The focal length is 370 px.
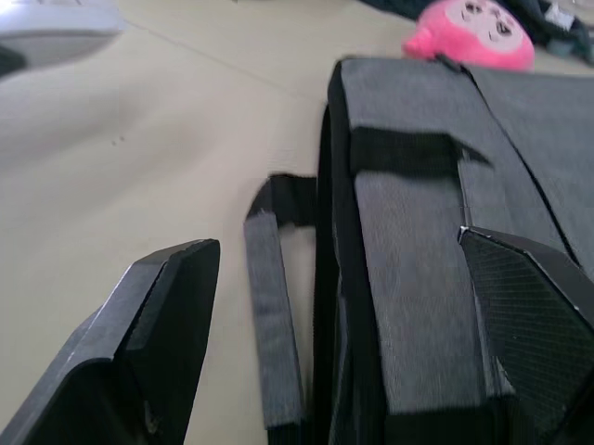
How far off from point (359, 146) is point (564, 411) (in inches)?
5.57

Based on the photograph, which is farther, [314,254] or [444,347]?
[314,254]

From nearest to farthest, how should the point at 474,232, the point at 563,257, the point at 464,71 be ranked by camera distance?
the point at 563,257 < the point at 474,232 < the point at 464,71

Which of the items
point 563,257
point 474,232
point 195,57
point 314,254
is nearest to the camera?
point 563,257

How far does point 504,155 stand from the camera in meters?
0.19

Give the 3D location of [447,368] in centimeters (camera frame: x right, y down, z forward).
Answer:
(4.7, 4.6, 11.2)

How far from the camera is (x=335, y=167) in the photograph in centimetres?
18.5

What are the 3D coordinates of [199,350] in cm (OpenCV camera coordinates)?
(-2.1, 2.8, 8.0)

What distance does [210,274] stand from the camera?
9.5 cm

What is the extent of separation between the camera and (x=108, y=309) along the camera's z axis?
0.06m

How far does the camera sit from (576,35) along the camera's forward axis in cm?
36.2

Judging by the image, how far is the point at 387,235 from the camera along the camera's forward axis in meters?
0.14

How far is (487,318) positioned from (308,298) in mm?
95

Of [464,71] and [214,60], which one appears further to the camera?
[214,60]

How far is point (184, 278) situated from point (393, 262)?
0.281ft

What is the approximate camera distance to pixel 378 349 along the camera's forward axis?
11.9cm

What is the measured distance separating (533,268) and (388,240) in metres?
0.07

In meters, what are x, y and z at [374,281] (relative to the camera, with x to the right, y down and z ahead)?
(0.028, 0.022, 0.132)

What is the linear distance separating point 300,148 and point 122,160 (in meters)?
0.11

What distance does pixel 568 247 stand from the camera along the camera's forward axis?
0.15m

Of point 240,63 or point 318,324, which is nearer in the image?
point 318,324

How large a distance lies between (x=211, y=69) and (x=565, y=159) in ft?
0.85

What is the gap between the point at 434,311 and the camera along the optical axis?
122mm
